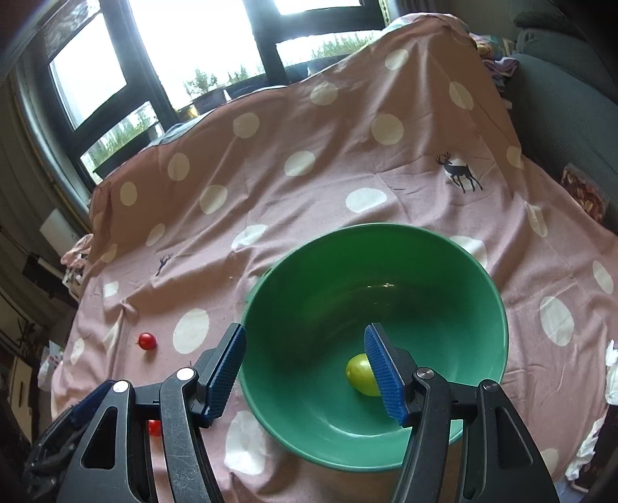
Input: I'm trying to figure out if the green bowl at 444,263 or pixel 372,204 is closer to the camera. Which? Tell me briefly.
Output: The green bowl at 444,263 is the nearer one.
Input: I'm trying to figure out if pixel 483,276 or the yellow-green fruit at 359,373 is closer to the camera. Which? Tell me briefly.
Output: Pixel 483,276 is the nearer one.
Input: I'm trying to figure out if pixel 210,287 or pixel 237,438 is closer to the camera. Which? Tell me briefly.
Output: Pixel 237,438 is the nearer one.
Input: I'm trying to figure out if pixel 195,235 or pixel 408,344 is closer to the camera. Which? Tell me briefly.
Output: Pixel 408,344 is the nearer one.
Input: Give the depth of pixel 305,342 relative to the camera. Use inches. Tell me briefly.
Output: Close to 9.2 inches.
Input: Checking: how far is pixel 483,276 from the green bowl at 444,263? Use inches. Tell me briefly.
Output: The distance is about 1.8 inches.
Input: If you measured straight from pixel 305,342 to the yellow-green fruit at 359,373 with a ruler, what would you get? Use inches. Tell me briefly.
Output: Best guess: 2.9 inches.
